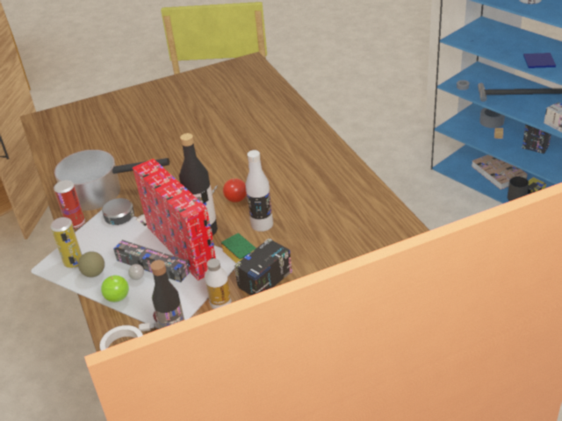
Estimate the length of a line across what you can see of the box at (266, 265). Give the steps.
Real size ≈ 15.5 cm
Edges: (238, 288), (288, 249)
Size in pixels = √((288 − 238)² + (288 − 249)²) = 63 px
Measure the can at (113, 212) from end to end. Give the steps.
Real size ≈ 8.3 cm
Edges: (103, 215), (132, 208)
Size in pixels = √((132 − 103)² + (215 − 208)²) = 30 px
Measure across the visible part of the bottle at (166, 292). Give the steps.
Real size ≈ 5.4 cm
Edges: (152, 296), (176, 290)
Size in pixels = √((176 − 152)² + (296 − 290)²) = 25 px
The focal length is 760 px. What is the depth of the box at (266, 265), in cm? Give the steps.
Distance = focal length × real size / size in pixels = 760 × 15.5 / 63 = 187.0 cm
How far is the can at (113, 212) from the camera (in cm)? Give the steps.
Distance = focal length × real size / size in pixels = 760 × 8.3 / 30 = 210.3 cm
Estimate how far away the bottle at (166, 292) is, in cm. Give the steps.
Distance = focal length × real size / size in pixels = 760 × 5.4 / 25 = 164.2 cm
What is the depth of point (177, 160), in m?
2.321
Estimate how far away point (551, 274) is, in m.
1.372
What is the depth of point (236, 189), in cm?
209.6
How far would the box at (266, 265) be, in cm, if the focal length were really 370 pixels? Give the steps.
Distance = focal length × real size / size in pixels = 370 × 15.5 / 63 = 91.0 cm
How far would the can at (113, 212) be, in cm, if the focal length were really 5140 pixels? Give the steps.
Distance = focal length × real size / size in pixels = 5140 × 8.3 / 30 = 1422.1 cm
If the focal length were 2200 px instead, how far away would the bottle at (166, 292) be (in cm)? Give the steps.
Distance = focal length × real size / size in pixels = 2200 × 5.4 / 25 = 475.2 cm
